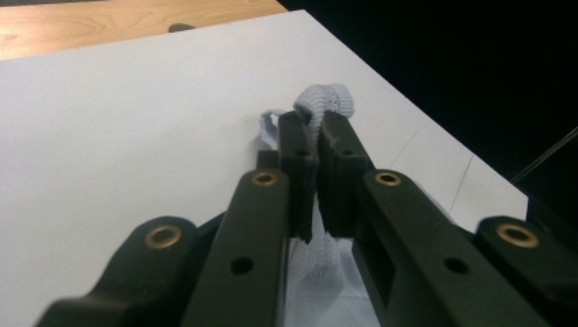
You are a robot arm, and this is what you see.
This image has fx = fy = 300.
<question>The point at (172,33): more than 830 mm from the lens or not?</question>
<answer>no</answer>
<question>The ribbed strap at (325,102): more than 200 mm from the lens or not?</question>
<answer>no</answer>
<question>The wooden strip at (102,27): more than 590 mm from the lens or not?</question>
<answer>no</answer>
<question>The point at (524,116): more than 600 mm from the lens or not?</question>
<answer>yes</answer>
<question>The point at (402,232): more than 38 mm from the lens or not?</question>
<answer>yes</answer>
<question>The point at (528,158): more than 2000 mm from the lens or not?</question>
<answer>no</answer>
